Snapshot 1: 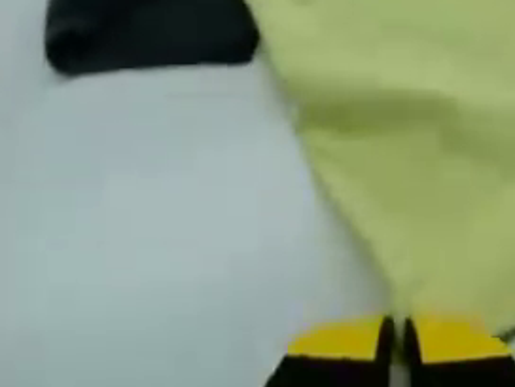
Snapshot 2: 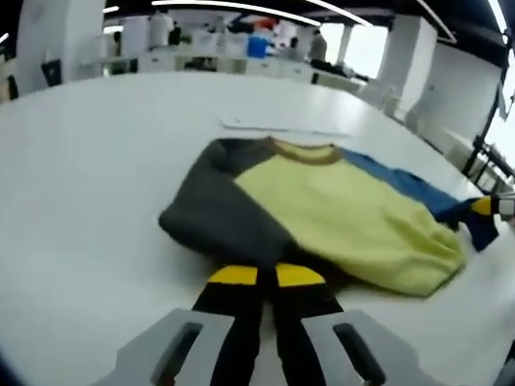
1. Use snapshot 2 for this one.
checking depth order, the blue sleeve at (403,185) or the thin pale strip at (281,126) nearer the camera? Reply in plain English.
Should be the blue sleeve.
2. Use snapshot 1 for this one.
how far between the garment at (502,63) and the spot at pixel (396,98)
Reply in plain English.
Roughly 6.6 centimeters in a straight line.
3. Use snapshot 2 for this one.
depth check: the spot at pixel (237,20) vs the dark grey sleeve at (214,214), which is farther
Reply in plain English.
The spot at pixel (237,20) is more distant.
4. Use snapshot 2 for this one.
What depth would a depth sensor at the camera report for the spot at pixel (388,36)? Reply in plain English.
I'd estimate 295.1 centimeters.
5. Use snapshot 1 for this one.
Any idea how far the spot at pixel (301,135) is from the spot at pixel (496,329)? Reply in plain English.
Straight line: 11.1 centimeters.
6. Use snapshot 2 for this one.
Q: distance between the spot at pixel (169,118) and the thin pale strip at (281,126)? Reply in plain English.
Around 22.0 centimeters, point to point.
